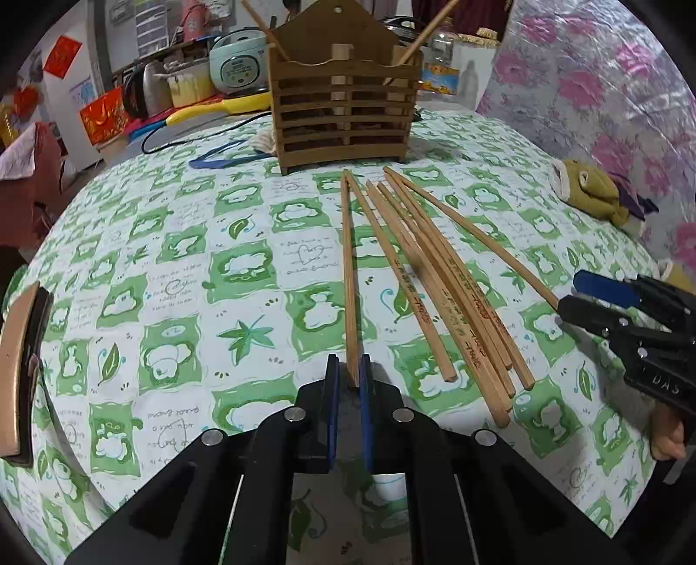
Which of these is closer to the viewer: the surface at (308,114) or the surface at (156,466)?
Should be the surface at (156,466).
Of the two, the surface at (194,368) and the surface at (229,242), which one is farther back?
The surface at (229,242) is the more distant one.
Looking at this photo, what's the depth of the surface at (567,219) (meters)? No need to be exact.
Its depth is about 0.23 meters.
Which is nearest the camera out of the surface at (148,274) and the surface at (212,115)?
The surface at (148,274), by the look of it.
